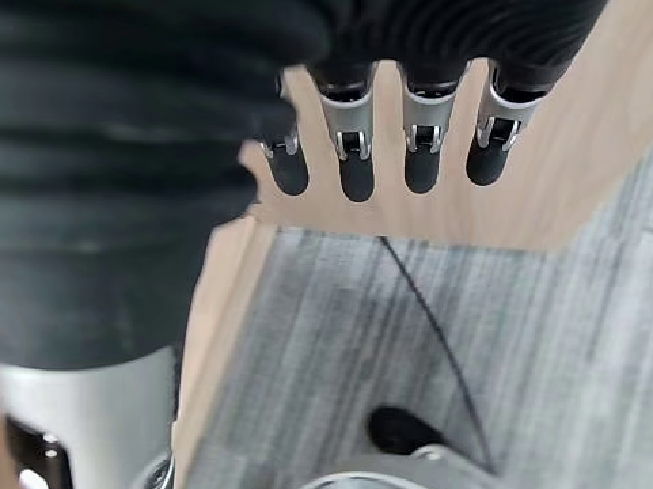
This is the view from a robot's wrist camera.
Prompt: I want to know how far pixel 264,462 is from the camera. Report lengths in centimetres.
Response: 62.0

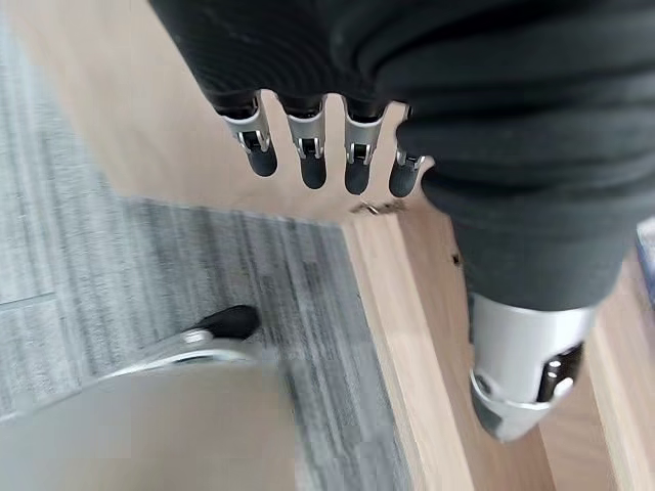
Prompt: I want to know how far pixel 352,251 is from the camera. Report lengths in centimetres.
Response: 70.5

